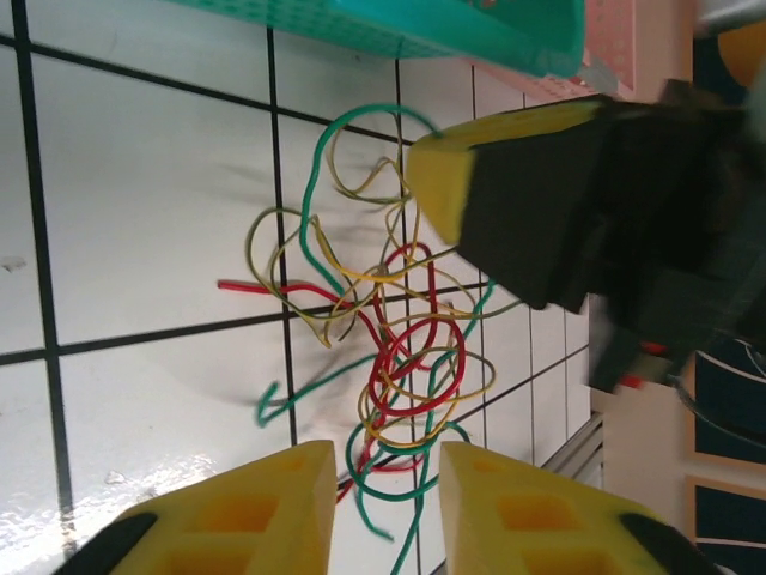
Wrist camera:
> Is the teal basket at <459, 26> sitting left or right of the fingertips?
right
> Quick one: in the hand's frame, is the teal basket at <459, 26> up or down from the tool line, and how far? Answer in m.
up: 0.081 m
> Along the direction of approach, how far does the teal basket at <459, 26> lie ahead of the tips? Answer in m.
0.110 m
